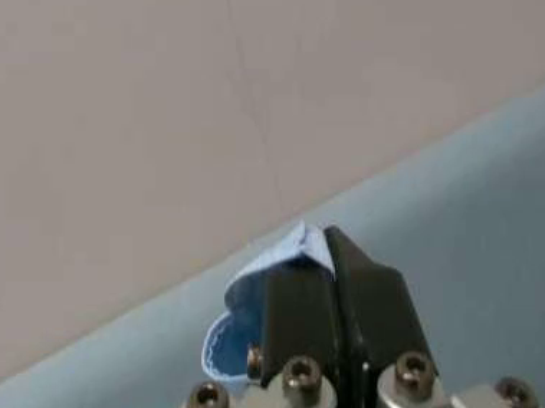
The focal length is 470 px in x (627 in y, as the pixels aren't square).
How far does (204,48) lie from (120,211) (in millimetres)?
179

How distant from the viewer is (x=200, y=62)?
576mm

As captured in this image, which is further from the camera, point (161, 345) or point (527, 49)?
point (527, 49)

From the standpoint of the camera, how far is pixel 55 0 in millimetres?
526

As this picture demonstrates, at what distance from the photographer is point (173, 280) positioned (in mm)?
585

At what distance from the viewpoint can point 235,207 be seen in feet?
1.968

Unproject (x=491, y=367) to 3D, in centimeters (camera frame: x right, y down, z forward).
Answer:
(28.9, 16.2, 59.8)

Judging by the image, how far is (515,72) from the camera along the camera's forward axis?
27.60 inches

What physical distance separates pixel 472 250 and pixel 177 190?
369mm

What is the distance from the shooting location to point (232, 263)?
0.583 metres

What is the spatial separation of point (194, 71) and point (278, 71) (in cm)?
10.5

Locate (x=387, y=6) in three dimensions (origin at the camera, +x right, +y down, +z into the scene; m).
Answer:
(0.154, -0.196, 0.640)

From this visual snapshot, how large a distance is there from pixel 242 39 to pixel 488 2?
0.363 meters

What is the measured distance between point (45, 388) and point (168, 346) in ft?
0.440

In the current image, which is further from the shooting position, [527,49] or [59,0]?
[527,49]

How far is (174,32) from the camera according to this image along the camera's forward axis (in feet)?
1.853

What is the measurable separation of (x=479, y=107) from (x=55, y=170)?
0.577 m

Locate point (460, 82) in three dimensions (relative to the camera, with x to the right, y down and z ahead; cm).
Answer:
(27.1, -12.9, 67.9)

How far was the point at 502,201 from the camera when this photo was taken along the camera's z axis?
58.0 cm

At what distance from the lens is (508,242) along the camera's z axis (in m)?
0.586
